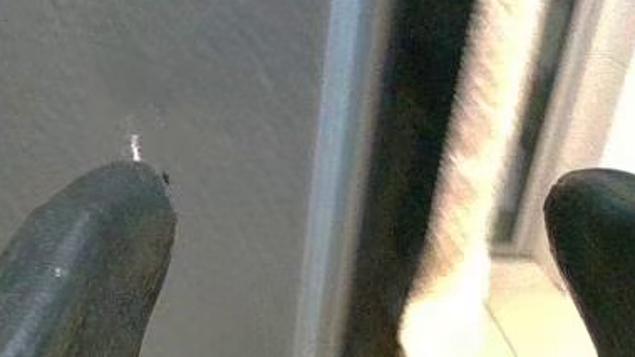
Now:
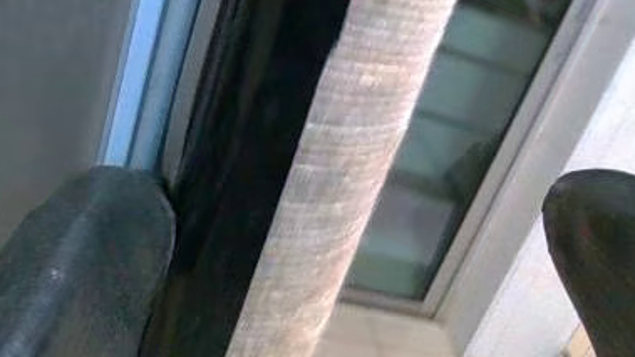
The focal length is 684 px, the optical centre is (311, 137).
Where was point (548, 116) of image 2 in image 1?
[602, 31]
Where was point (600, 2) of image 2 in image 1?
out of view
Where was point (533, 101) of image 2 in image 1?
[584, 20]
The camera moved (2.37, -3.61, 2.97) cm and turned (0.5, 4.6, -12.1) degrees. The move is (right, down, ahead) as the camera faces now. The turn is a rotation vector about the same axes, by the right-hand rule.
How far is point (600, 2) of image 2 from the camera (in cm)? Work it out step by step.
Same point in image 1: out of view, so can't triangulate
Estimated depth ≈ 113.1 cm
